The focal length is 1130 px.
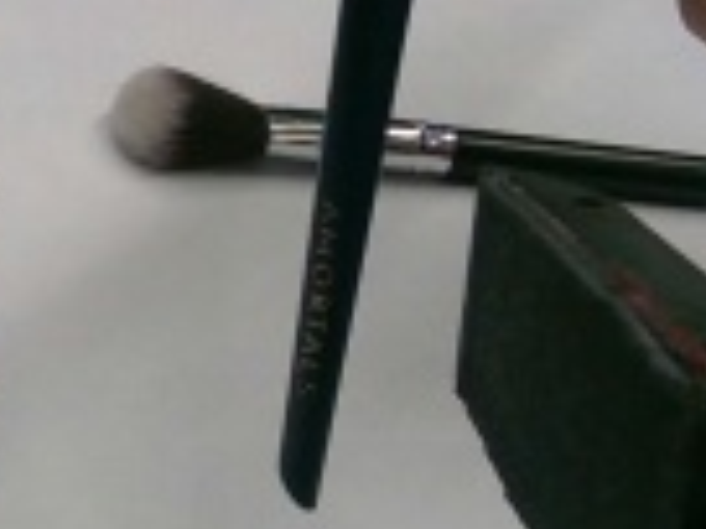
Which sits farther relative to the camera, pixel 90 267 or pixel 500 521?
pixel 90 267

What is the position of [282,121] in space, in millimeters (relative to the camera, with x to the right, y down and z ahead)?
(-17, -34, 266)

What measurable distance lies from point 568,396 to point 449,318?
159mm

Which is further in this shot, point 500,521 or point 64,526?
point 500,521

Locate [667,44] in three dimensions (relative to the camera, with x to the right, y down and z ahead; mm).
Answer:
(97, -71, 386)

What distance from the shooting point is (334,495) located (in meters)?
0.200

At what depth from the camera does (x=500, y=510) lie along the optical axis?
208 millimetres

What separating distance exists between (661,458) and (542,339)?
1.7cm

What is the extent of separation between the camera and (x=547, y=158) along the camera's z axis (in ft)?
0.940

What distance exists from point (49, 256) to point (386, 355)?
0.234 feet

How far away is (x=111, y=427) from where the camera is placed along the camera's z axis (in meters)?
0.197

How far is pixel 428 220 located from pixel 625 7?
6.63 inches

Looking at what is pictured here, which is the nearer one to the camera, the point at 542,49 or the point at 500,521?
the point at 500,521

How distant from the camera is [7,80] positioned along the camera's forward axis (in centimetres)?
27.7

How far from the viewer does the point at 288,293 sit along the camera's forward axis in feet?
0.784

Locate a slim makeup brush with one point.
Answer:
[360,49]

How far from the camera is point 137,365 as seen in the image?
8.30 inches

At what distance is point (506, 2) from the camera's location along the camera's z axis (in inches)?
15.22
